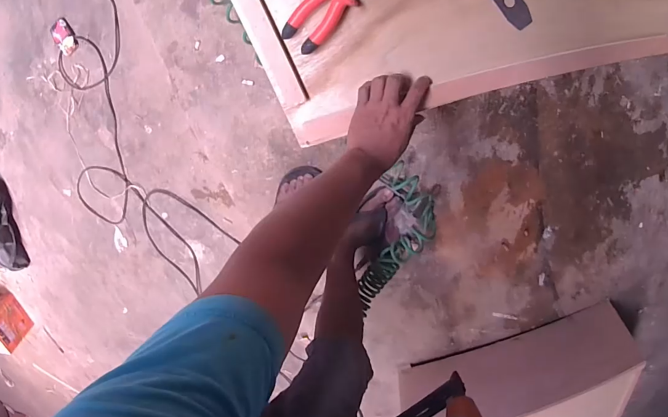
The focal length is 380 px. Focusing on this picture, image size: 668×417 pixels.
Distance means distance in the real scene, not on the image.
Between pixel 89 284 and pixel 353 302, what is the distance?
111.0 cm

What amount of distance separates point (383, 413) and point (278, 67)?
139.3cm

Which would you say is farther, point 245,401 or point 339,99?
point 339,99

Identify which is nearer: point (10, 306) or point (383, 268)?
point (383, 268)

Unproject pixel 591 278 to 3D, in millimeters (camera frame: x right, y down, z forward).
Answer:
(866, 225, 1036)

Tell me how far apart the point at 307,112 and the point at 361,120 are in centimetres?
9.3

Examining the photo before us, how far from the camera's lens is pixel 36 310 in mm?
1372

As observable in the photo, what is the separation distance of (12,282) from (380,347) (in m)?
1.693

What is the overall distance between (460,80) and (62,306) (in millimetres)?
1747

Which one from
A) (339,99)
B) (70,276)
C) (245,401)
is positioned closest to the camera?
(245,401)

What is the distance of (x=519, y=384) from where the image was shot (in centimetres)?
124.8

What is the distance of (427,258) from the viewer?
104.4cm

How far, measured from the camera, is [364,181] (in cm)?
47.4

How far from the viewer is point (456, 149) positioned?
897mm

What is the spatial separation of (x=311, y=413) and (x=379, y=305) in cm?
58.6

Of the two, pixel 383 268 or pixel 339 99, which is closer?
pixel 339 99

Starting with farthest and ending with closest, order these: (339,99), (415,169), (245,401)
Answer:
(415,169) > (339,99) > (245,401)

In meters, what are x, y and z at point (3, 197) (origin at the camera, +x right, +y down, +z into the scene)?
(-1.240, -0.048, 1.025)

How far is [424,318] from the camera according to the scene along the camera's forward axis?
1165mm

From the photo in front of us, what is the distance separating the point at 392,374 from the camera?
4.186ft

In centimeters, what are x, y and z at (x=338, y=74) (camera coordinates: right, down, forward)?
(0.9, -19.8, 53.7)

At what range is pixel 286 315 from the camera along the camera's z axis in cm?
29.4

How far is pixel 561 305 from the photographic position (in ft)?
3.602
